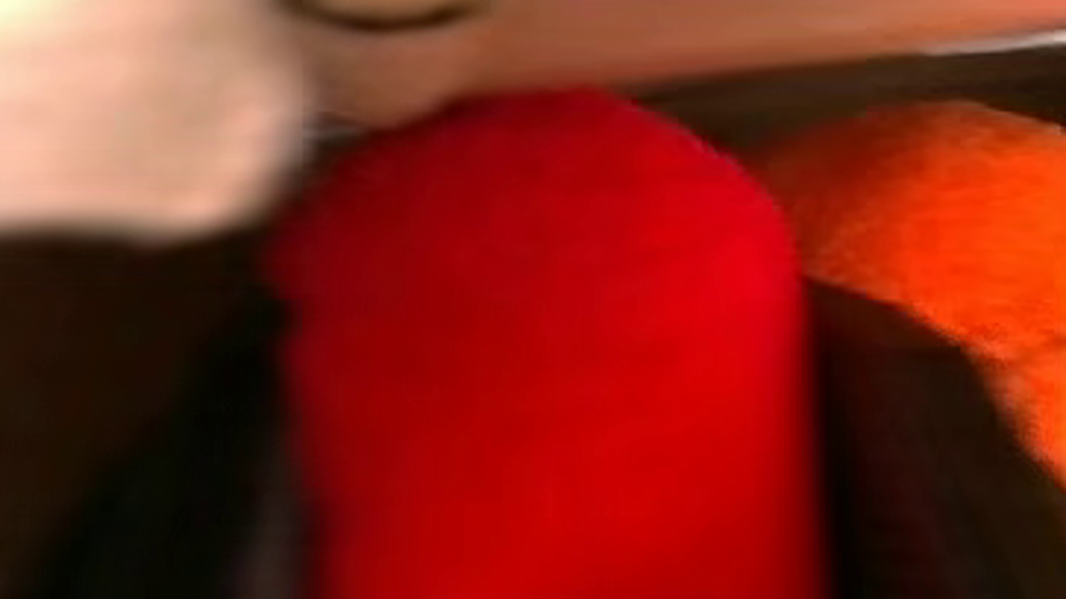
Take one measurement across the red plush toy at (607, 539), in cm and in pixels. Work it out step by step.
Physical span ≈ 3.2 cm
Opposite edges: (317, 583), (816, 508)
Span in pixels = √((816 - 317)² + (583 - 508)²) = 505 px
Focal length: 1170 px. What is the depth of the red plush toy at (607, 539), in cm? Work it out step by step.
Depth = focal length · physical span / span in pixels = 1170 · 3.2 / 505 = 7.4 cm
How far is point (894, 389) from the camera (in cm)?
7.0
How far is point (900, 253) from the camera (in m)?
0.108
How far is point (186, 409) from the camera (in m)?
0.070
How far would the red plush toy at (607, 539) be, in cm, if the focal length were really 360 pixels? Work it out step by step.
Depth = focal length · physical span / span in pixels = 360 · 3.2 / 505 = 2.3 cm
